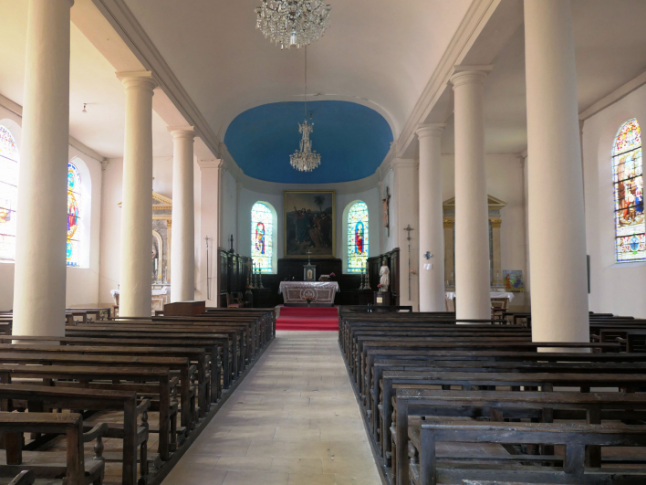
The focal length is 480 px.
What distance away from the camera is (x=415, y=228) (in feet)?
49.4

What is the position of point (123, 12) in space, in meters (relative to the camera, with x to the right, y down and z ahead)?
(-3.17, -3.65, 7.67)

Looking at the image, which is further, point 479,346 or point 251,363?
point 251,363

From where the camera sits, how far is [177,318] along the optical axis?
788 centimetres

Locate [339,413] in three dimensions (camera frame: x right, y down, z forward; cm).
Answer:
(18, 178, 506)

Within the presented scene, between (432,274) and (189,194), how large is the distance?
249 inches

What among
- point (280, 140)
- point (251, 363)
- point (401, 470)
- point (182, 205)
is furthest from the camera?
point (280, 140)

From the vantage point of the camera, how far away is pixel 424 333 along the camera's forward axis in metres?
5.99

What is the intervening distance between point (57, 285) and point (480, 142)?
6.74 meters

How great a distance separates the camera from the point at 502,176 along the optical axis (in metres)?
17.3

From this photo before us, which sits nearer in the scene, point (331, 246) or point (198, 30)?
point (198, 30)

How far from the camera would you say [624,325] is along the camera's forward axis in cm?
719

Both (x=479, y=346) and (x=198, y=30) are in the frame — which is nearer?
(x=479, y=346)

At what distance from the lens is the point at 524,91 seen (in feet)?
39.2

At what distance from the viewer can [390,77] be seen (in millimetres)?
12900

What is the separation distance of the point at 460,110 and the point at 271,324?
240 inches

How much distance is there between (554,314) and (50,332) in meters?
5.66

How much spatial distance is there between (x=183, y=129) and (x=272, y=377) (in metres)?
7.59

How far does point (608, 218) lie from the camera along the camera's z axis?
1257 centimetres

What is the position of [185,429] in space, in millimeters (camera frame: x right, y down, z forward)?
(-1127, 1534, 3976)

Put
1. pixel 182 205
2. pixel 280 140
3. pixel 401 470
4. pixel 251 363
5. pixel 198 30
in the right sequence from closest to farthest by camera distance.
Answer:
pixel 401 470, pixel 251 363, pixel 198 30, pixel 182 205, pixel 280 140

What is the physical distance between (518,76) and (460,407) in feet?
33.9

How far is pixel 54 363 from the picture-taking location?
3.87 m
